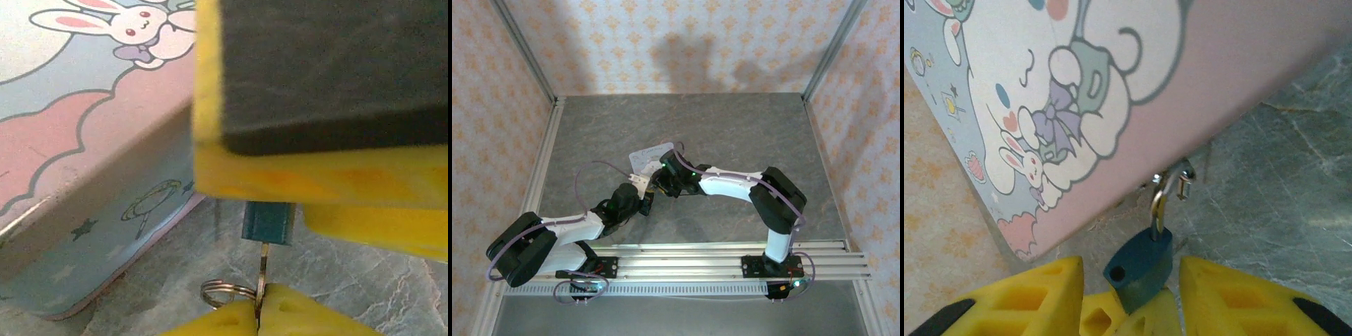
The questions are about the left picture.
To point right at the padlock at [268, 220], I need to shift 0.2 cm to the right and 2.5 cm up.
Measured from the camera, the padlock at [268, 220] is 8.3 cm away.
